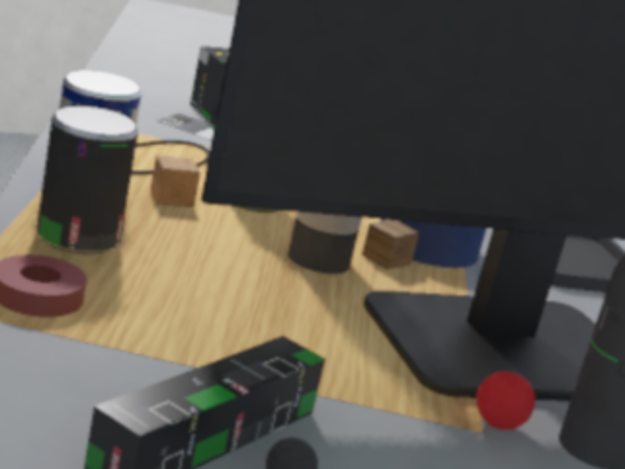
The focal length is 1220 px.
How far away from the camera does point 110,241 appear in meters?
1.040

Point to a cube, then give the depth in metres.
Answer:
[389,245], 1.141 metres

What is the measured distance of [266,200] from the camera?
90.7 centimetres

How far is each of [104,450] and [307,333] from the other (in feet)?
0.954

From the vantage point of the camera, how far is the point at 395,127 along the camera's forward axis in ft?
2.999

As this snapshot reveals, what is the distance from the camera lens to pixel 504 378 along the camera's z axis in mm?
889

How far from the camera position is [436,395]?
0.931 m

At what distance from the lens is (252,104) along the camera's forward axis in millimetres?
872

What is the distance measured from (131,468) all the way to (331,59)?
33.2cm

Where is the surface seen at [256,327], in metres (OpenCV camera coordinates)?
(-0.045, 0.074, 0.975)

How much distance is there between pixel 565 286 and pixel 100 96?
0.485 metres

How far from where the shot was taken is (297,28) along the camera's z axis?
85.9cm

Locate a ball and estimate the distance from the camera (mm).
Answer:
[504, 401], 879 mm

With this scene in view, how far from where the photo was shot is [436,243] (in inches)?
46.21

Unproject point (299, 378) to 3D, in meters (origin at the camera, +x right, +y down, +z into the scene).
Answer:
(-0.009, 0.098, 0.829)

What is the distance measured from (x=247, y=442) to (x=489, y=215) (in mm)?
291
